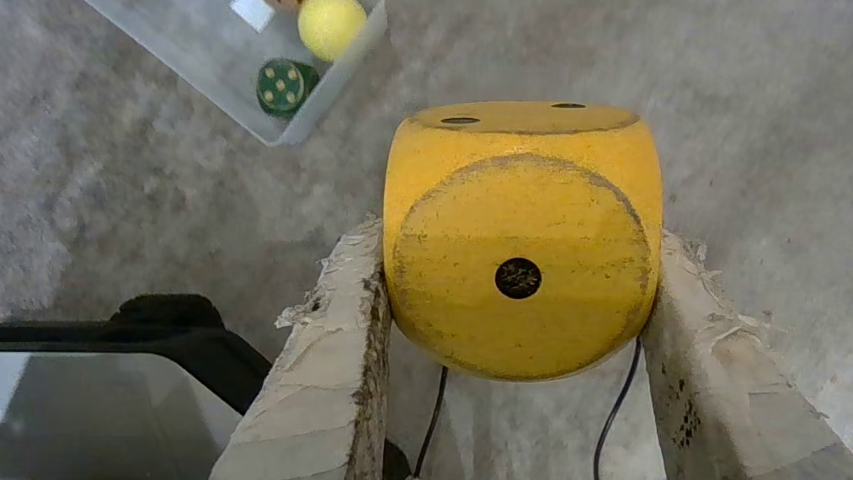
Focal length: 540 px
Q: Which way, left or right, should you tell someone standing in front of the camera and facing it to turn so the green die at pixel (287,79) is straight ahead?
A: right
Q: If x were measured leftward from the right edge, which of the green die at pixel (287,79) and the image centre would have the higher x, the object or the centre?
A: the object
